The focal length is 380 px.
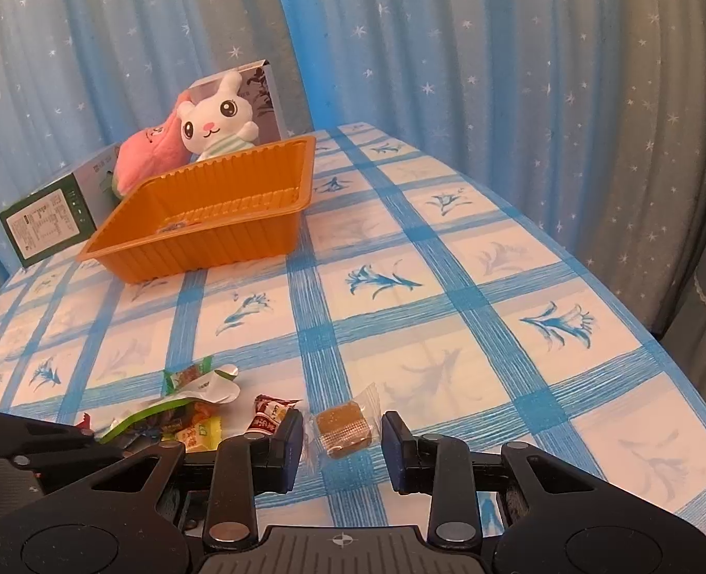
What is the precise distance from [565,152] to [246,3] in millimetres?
813

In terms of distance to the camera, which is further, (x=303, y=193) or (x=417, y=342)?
(x=303, y=193)

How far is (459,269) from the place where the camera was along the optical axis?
0.324 m

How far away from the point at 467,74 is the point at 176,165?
609mm

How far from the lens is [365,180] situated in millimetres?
503

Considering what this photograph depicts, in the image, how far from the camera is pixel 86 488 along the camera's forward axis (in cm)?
5.6

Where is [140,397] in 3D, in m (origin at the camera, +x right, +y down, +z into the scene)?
(-0.167, 0.083, 0.262)

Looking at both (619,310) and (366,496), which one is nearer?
(366,496)

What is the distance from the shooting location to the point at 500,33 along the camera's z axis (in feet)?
2.152

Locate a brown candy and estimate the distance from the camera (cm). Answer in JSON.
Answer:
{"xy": [346, 428], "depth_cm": 13.6}

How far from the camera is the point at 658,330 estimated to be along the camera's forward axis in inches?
40.23

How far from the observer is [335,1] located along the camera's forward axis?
2.181 ft

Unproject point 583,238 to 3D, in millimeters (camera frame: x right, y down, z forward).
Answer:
(678, -158, 996)

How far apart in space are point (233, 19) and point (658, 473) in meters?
0.907

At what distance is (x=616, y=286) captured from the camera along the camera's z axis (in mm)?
1054

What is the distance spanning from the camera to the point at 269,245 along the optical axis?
0.375 m

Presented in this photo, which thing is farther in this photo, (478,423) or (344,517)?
(478,423)

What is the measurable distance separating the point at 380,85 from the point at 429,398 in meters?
0.749
